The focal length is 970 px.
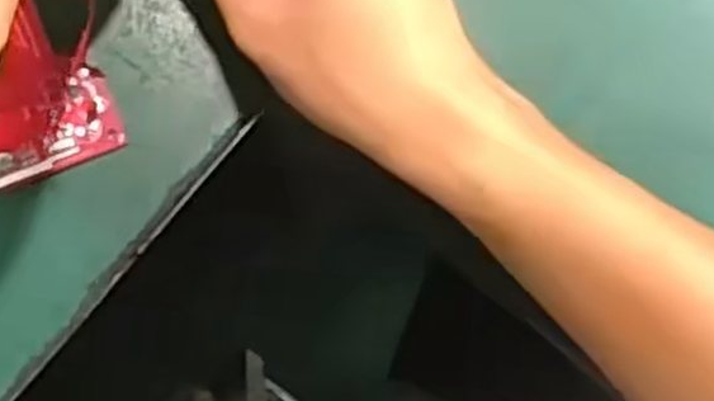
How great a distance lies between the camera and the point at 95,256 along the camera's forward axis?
33.8cm

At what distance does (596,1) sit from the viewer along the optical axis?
35.7 centimetres

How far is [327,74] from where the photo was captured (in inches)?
10.92

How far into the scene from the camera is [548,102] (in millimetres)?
358

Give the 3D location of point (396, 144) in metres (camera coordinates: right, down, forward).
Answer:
(0.012, -0.017, 0.281)

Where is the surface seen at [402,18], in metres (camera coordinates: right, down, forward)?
(0.013, -0.052, 0.273)

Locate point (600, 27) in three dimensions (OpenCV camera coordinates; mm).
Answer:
(91, -65, 357)

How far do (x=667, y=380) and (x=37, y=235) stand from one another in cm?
21.4

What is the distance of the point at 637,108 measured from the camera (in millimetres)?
356

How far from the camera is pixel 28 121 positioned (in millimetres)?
331

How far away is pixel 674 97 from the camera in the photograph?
35.5cm

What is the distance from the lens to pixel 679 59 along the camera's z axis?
355mm

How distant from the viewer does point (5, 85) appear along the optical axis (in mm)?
326
